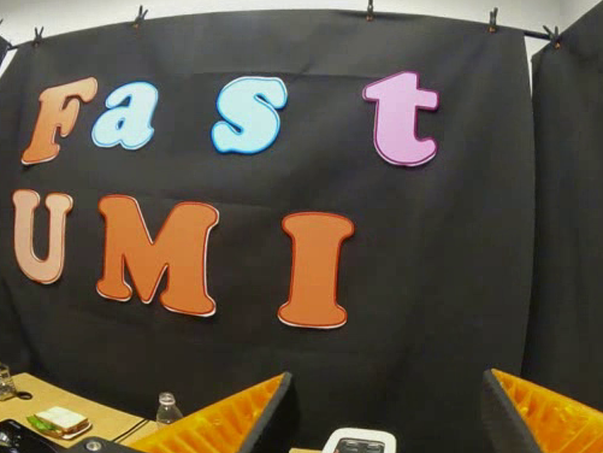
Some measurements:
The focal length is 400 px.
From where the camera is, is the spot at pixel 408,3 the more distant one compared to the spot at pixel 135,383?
yes
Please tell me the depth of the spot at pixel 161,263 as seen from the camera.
Roughly 891 mm.
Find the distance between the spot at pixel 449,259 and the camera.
Depth: 782 mm.
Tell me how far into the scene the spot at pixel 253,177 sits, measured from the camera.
Somewhere near 874 mm.
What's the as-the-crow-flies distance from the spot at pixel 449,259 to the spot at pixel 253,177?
About 486 mm apart.
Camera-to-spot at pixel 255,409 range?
Approximately 129 mm.
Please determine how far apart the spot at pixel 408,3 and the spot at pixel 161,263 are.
My estimate is 1645 mm.
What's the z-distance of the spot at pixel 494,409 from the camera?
Somewhere near 119 mm.
